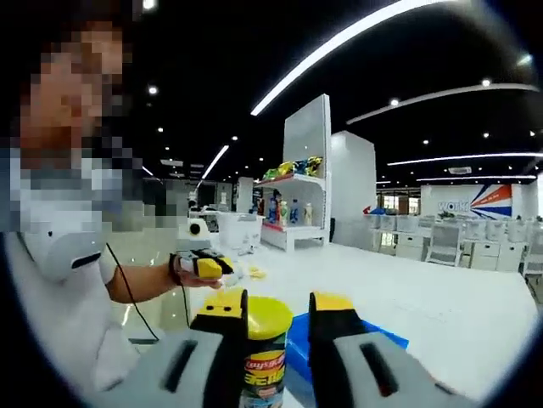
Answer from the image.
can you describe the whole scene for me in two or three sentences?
a gripper with yellow-tipped fingers is working over a white table in a big room with a dark ceiling and bright strip lights. a person in a light top stands on the left holding out a hand, and a white shelf with colorful packets and bottles sits at the back of the table. more white desks and chairs are off to the right.

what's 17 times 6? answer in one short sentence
17 times 6 is 102.

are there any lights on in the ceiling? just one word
yes

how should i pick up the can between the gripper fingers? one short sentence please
grip it gently around the sides and keep it upright so you don't crush it or pop the lid off.

Camera-to-blue box at (304, 355) range?
About 0.209 m.

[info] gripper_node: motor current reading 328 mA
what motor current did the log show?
328 mA

